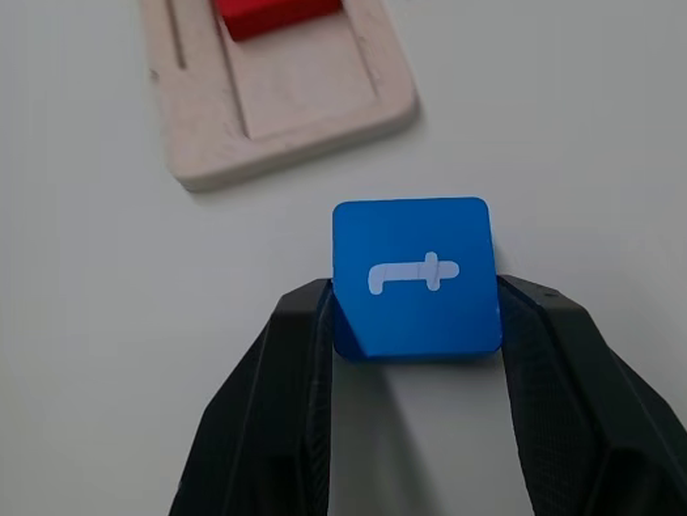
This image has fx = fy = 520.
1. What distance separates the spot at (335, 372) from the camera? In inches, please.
roughly 4.1 inches
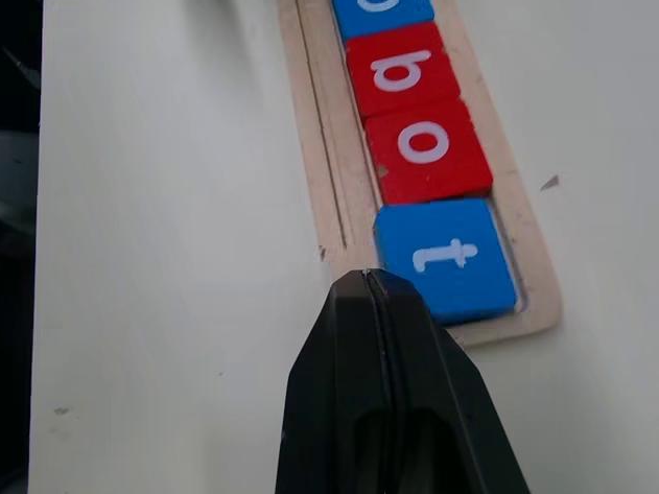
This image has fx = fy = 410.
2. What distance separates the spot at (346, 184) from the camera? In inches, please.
roughly 4.5 inches
